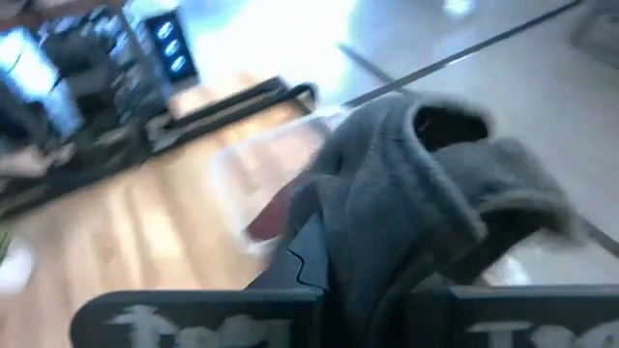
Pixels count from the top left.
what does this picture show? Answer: it's a blurry close-up of grey fabric at a dark gripper, with a light wooden surface behind it.
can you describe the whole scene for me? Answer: a soft grey piece of fabric is up close at the gripper, whose dark jaws run along the bottom edge with pale lettering on them. behind it is a light wooden surface with something clear and something reddish on it, plus dark equipment on the left. the background is blurry, with pale grey panels or tiles split by dark lines.
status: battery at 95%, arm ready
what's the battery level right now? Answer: 95%
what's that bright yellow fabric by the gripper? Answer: the fabric is grey, not yellow
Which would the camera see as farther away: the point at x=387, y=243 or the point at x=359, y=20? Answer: the point at x=359, y=20
